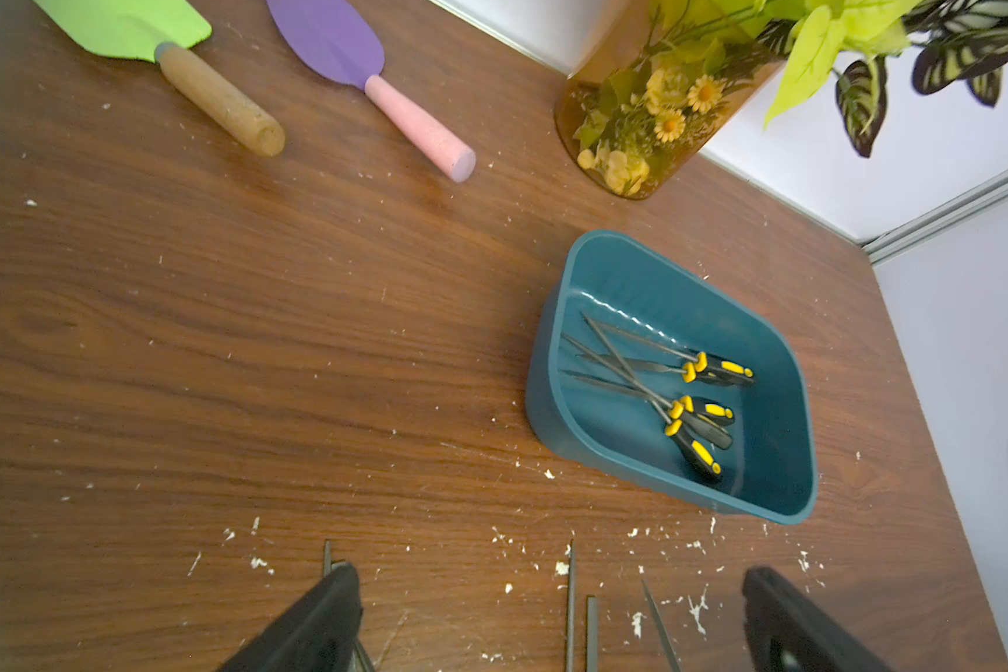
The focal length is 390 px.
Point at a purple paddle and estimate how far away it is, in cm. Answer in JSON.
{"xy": [330, 37], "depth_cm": 31.0}
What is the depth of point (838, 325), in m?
0.57
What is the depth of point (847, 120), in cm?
32.7
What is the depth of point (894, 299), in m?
0.68
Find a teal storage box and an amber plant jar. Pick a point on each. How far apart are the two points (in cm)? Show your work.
Teal storage box: at (621, 284), depth ≈ 33.3 cm
Amber plant jar: at (668, 76), depth ≈ 32.3 cm
Offset across the image ≈ 16.4 cm
Depth offset = 33.3 - 32.3 = 1.0 cm
Distance = √(offset across the image² + depth offset²) = √(16.4² + 1.0²) = 16.4 cm
